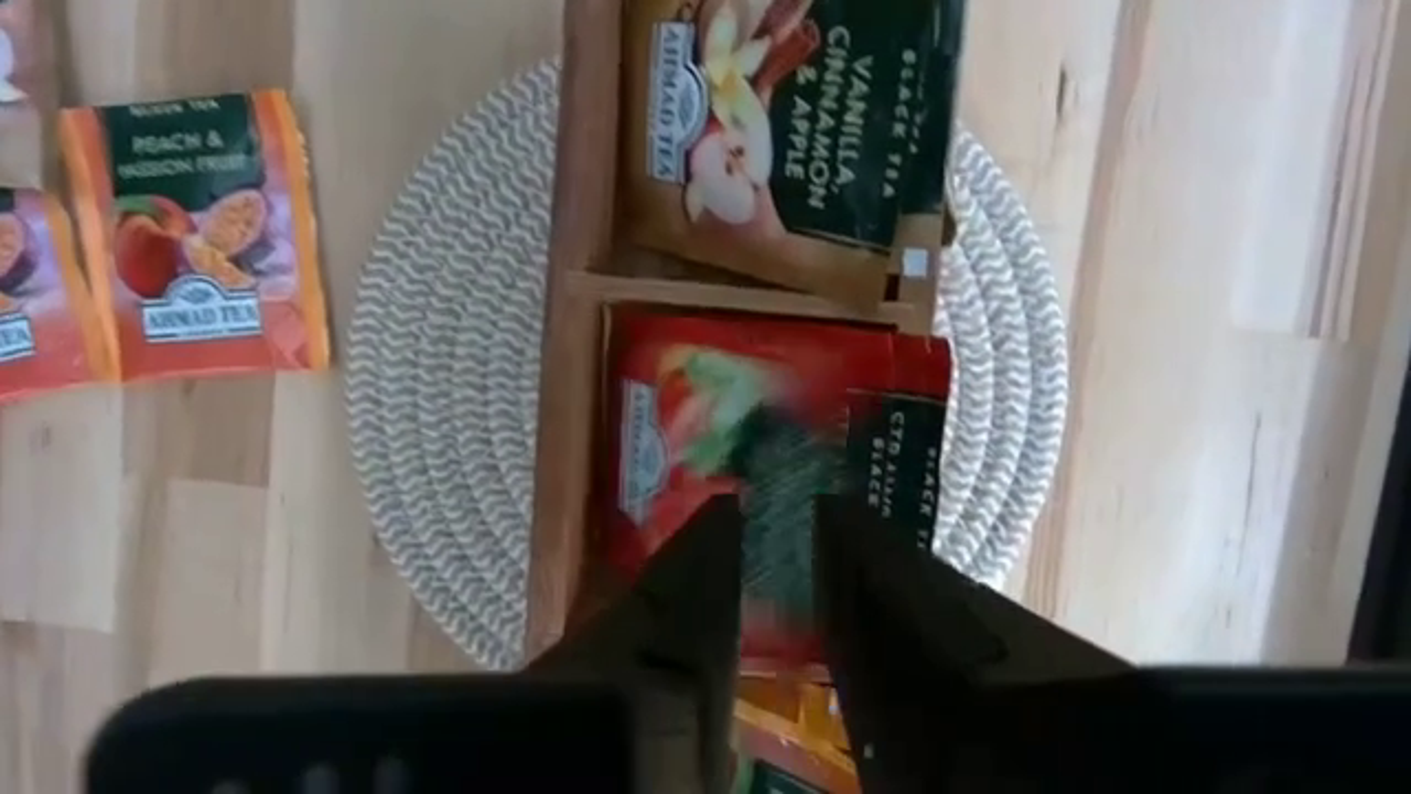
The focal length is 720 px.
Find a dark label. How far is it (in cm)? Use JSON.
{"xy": [184, 144], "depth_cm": 19.3}
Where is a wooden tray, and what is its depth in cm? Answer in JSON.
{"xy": [605, 274], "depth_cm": 14.8}
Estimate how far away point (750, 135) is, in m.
0.141
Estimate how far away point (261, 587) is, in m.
0.208
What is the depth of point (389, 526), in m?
0.199
